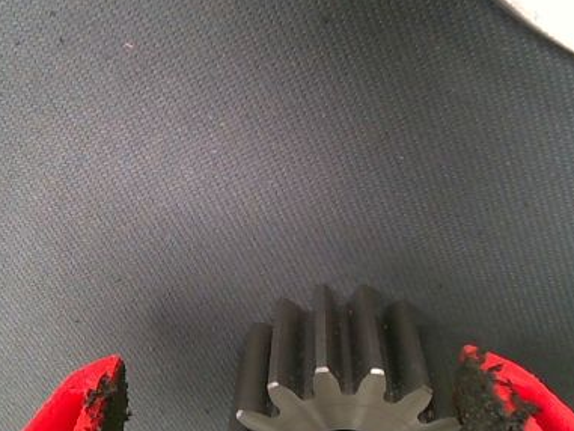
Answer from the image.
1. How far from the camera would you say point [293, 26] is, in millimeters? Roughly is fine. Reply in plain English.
I'd estimate 92mm.
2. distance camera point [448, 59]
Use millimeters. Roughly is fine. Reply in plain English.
Close to 94mm.
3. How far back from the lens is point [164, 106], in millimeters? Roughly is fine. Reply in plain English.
The depth is 98mm.
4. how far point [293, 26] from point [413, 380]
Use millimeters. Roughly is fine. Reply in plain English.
About 60mm.
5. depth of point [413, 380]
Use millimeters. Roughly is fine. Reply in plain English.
94mm or so.
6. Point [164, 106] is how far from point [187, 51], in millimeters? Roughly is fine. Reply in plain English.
roughly 10mm
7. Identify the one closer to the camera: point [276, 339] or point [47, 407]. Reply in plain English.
Pretty sure it's point [47, 407].
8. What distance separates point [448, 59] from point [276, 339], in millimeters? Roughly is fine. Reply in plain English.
My estimate is 56mm.
